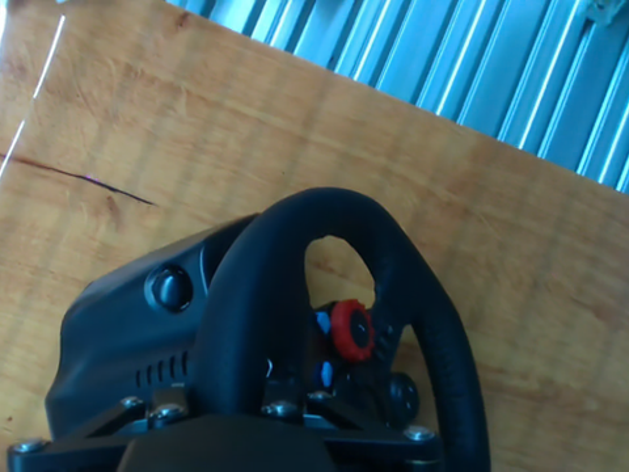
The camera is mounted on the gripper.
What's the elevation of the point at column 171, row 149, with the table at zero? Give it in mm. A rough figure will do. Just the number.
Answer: 0
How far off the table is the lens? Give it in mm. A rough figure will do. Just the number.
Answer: 504
